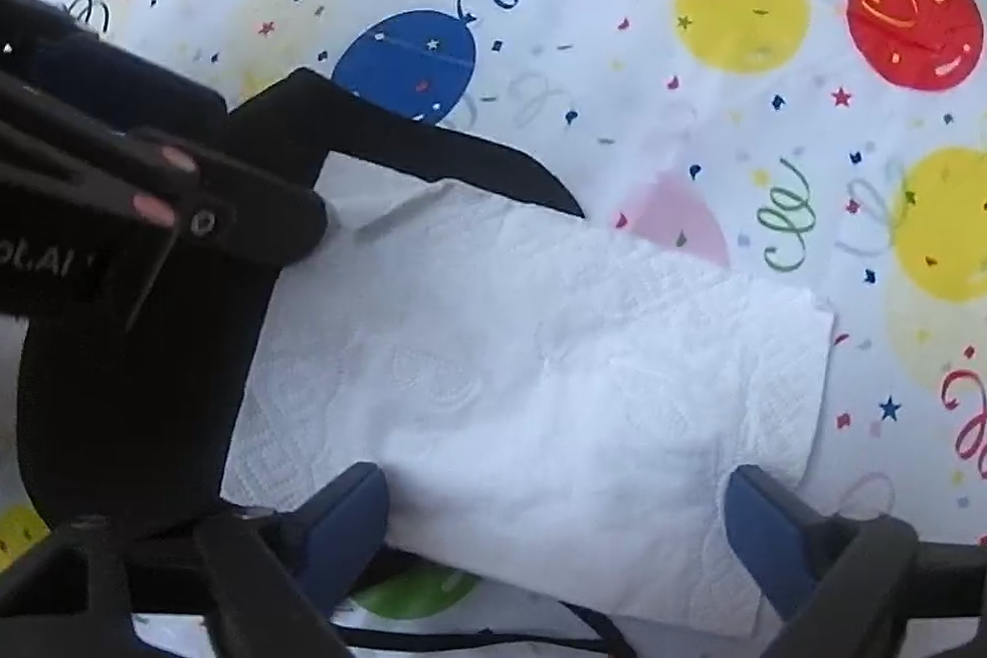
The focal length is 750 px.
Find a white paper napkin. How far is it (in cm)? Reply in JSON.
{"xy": [556, 389], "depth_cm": 16.7}
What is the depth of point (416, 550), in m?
0.16
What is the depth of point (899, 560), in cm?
8.2
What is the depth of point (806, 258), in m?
0.18
